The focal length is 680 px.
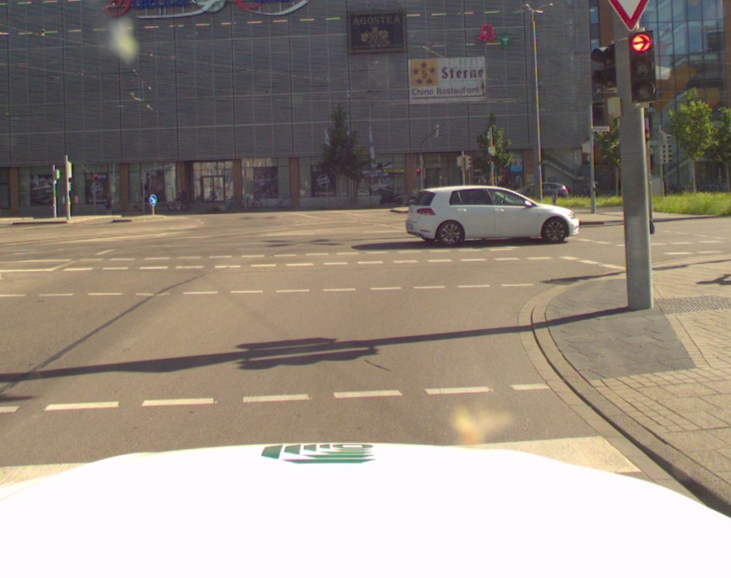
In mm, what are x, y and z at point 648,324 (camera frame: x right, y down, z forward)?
(2861, 318, 7421)

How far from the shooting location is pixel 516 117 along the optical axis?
61.6 m

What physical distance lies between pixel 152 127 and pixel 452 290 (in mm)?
56521

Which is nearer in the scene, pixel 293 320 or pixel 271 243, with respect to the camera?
pixel 293 320

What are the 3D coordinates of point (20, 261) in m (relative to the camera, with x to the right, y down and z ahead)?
(-7.37, -0.56, 13.99)

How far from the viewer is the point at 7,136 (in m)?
60.4

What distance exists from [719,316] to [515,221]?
9241mm

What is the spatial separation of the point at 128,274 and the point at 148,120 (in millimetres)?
53763

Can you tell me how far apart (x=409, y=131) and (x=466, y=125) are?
16.8 feet

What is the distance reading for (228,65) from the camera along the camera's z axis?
197ft

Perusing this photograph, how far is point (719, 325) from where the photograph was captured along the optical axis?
716cm

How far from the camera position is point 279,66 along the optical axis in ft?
197

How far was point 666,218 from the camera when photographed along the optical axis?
2388 cm

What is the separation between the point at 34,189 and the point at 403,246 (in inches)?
2216

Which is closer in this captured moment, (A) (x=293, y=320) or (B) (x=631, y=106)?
(A) (x=293, y=320)

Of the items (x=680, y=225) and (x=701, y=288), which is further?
(x=680, y=225)

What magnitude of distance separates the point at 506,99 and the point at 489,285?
54.4 m

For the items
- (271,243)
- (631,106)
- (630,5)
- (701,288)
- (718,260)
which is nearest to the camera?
(630,5)

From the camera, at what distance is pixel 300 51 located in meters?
60.0

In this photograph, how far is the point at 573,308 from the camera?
8.58 metres

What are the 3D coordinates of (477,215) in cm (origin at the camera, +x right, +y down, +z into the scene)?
(259, -178, 1647)

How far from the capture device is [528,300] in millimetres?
9458

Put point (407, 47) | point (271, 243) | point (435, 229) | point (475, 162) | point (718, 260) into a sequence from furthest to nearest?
point (407, 47) > point (475, 162) > point (271, 243) > point (435, 229) > point (718, 260)
